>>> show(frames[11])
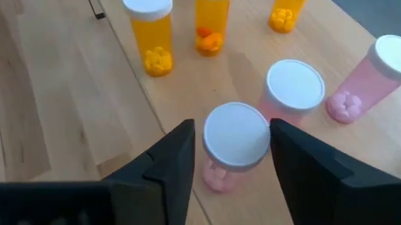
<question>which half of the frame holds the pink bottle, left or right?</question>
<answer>right</answer>
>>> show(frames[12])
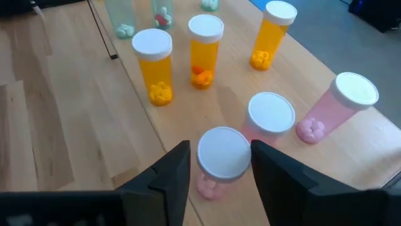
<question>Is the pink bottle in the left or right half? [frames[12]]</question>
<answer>right</answer>
